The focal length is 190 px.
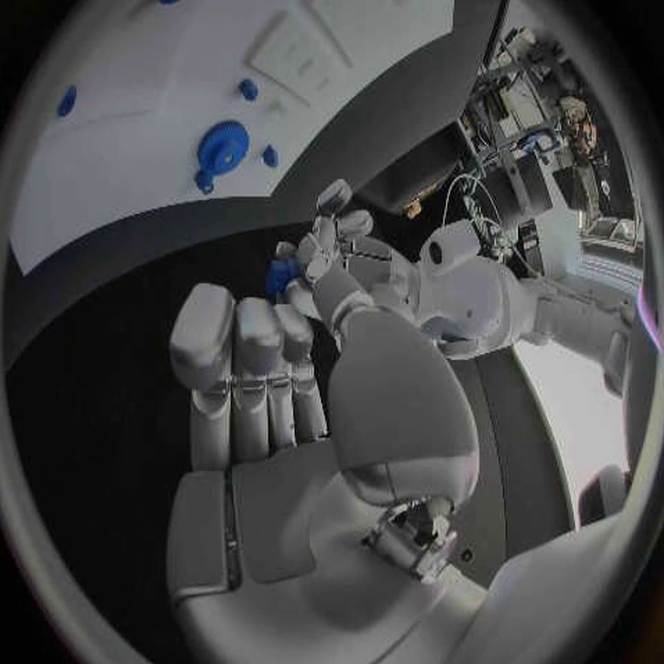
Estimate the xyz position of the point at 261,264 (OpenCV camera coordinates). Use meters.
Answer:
(-0.314, -0.243, 0.789)

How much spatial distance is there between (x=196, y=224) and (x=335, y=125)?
25.8 centimetres

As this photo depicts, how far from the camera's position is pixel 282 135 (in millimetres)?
194

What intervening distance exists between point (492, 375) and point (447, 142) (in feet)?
5.99

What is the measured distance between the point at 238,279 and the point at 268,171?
514 millimetres

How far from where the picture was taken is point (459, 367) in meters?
1.98

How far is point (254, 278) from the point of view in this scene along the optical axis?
0.74 meters

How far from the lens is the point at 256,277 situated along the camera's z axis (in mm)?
751

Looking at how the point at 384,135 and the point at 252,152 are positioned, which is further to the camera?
the point at 384,135

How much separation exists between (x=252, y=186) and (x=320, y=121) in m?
0.13

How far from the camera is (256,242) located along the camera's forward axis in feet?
2.58

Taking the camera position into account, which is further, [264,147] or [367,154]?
[367,154]

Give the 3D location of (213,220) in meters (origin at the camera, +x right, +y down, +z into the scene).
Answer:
(-0.200, -0.152, 0.258)

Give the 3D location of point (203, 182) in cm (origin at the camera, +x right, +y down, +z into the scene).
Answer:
(-14.8, -13.9, 16.0)

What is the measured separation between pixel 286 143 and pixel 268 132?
0.04 metres

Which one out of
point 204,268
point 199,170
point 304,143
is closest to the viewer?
point 199,170

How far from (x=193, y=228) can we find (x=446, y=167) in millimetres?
1363

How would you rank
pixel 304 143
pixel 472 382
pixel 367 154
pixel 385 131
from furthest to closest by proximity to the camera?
pixel 472 382
pixel 367 154
pixel 385 131
pixel 304 143

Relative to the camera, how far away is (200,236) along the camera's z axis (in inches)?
10.50

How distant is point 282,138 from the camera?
0.20m

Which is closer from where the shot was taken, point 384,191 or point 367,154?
point 367,154

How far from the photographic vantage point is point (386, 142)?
0.37m

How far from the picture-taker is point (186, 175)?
14.4 cm
